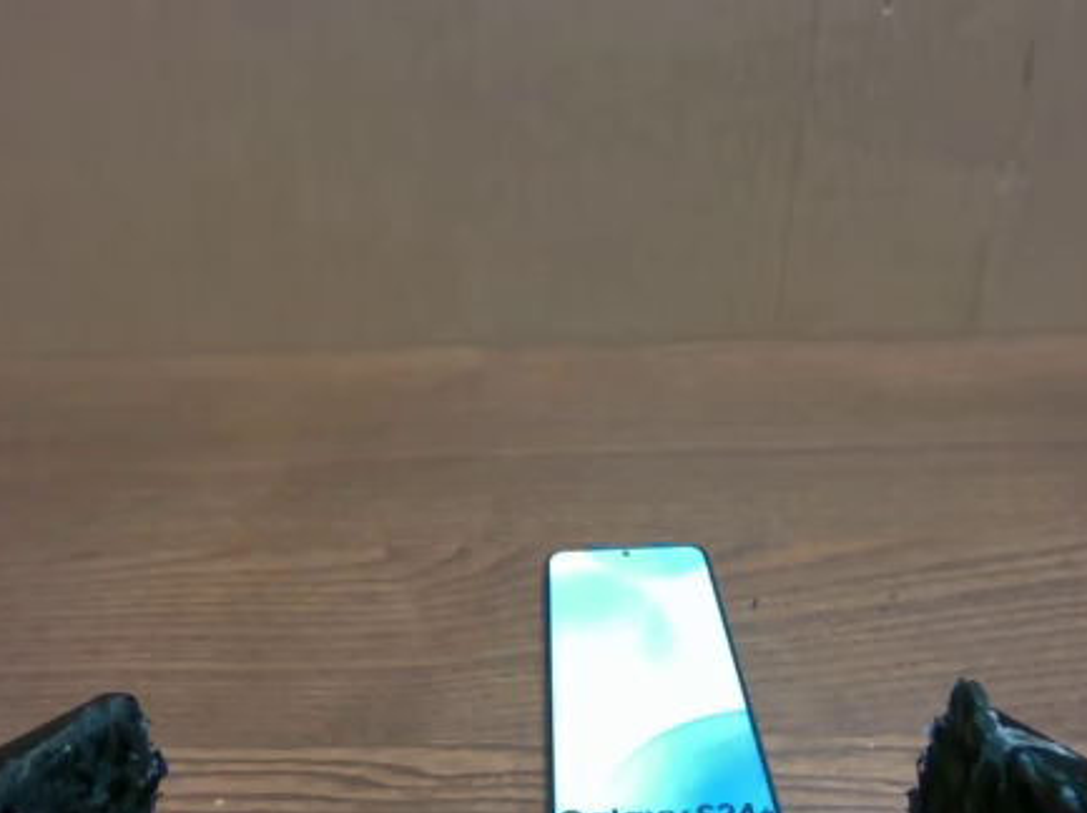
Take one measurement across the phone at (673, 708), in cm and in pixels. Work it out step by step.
True span ≈ 7.4 cm
Opposite edges: (549, 712), (750, 706)
Span in the image = √((750 − 549)² + (712 − 706)²) = 201 px
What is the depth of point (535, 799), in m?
0.278
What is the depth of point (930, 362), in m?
0.571
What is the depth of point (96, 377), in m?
0.590
